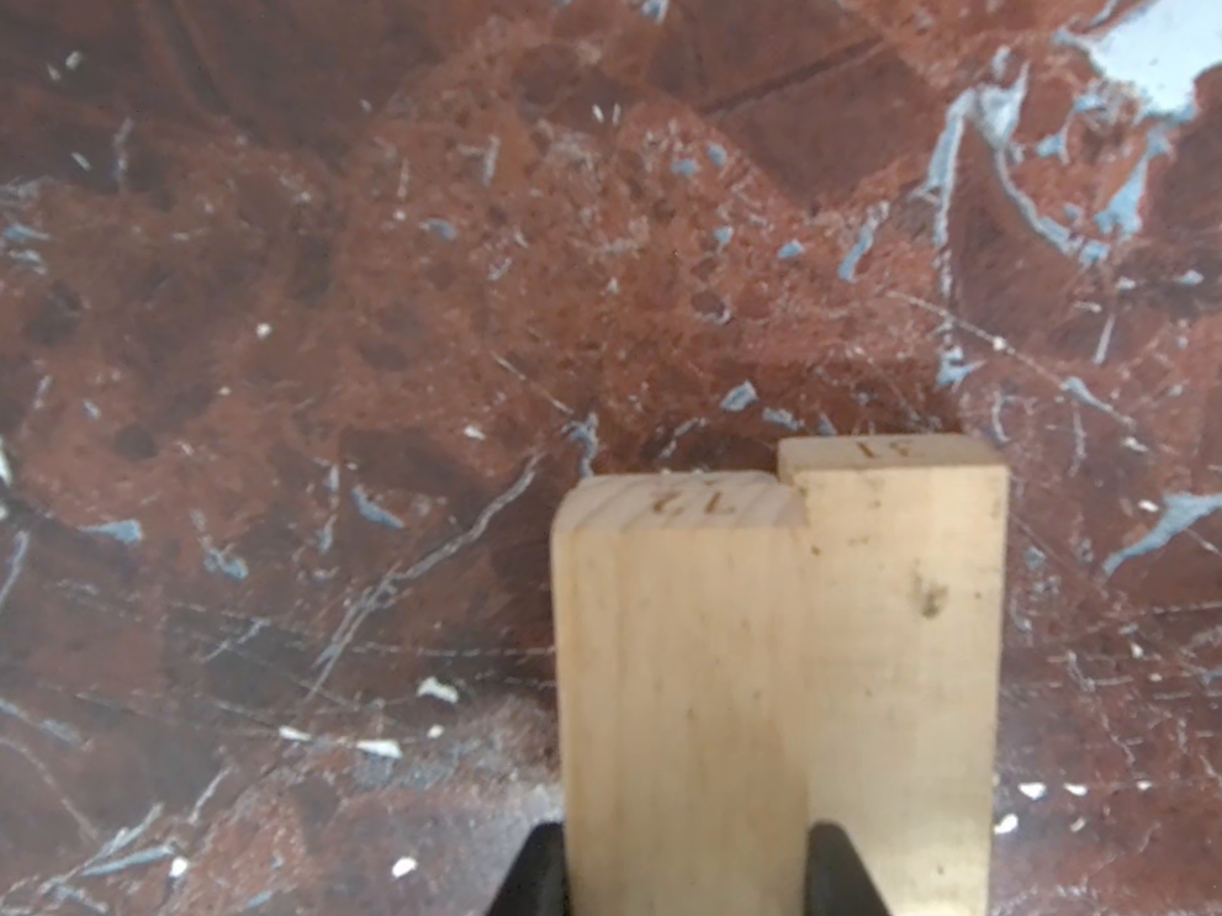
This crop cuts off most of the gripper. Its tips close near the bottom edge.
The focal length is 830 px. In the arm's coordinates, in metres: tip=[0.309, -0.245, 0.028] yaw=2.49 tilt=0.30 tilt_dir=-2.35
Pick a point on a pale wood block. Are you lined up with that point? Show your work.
Pale wood block: pixel (676, 692)
Going straight down, the gripper lands at: (693, 884)
Error right in the picture ≈ -0.003 m
Error up in the picture ≈ 0.027 m
Picture right, in the arm's axes = (cos(yaw), sin(yaw)) = (cos(2.49), sin(2.49)) = (-0.795, 0.606)
Picture up, in the arm's axes = (-sin(yaw), cos(yaw)) = (-0.606, -0.795)
Move = error right × picture right + error up × picture up = -0.003 × (-0.795, 0.606) + 0.027 × (-0.606, -0.795) = (-0.014, -0.023) m
New position = tip + move = (0.309, -0.245) + (-0.014, -0.023) = (0.295, -0.268) m
Length of the move = √((-0.014)² + (-0.023)²) = 0.027 m
Lined up (within 0.02 m)? 0.027 ≥ 0.02, so no
